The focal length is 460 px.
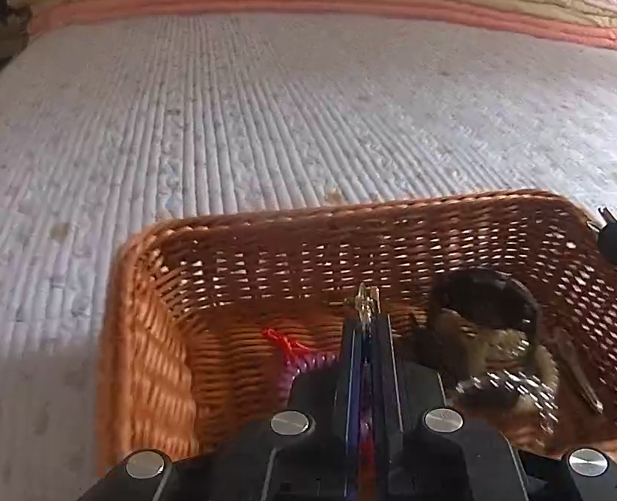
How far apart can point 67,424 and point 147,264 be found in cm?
10.0

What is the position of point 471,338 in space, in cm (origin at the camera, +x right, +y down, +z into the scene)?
(7.8, 4.4, 21.1)

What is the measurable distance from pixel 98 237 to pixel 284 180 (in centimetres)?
16.5

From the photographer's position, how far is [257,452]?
0.074 m

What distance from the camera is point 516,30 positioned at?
102.4cm

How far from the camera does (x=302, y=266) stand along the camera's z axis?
0.850 ft

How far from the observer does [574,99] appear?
65.9 cm

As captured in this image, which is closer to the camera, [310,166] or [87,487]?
[87,487]

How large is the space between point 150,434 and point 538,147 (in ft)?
1.663

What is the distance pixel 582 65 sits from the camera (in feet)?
2.912

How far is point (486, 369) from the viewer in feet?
0.648

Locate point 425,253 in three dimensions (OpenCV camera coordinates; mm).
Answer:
(71, 2, 275)

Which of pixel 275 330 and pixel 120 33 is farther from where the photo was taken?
pixel 120 33

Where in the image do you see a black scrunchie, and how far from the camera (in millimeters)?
[481,304], 217 millimeters

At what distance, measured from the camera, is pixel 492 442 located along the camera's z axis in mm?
69

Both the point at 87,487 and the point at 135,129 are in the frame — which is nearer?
the point at 87,487

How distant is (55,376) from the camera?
0.231 meters

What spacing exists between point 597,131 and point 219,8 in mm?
769
